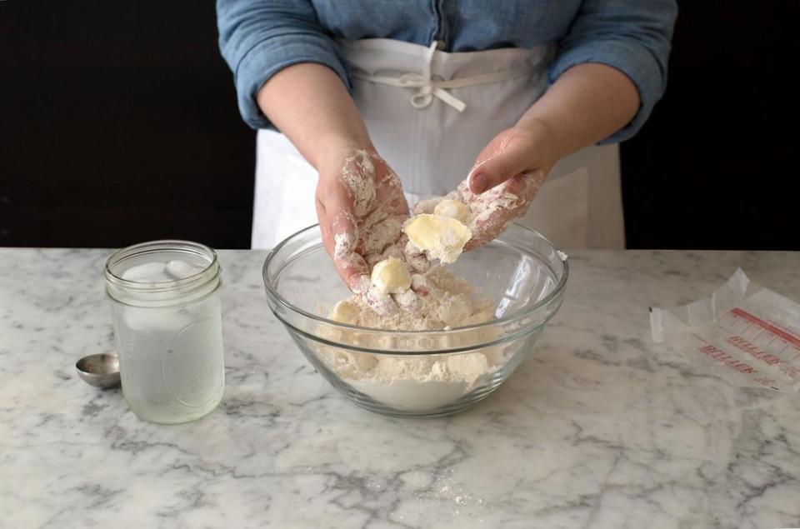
Longest side of the yellow butter chunk at pixel (437,236) — how long? I need it in inches. Reply in plain English.
close to 2 inches
Along its longest axis, how long is the glass mason jar? I need it in inches. Reply in plain English.
My estimate is 5 inches.
Tell me if the shirt cuff at pixel (626,65) would slide into a 3 inches opening without touching the sides.
no
Depth reading at the white apron? I need it in inches. Reply in plain English.
I'd estimate 50 inches.
please estimate depth for the yellow butter chunk at pixel (437,236)
I need it in inches. Reply in plain English.
About 39 inches from the camera.
What's the actual width across the glass mason jar? I need it in inches. Reply in plain English.
About 3 inches, judging by the image.
So how far away from us is the shirt cuff at pixel (626,65) in this picture? I need it in inches. Reply in plain English.
Around 48 inches.
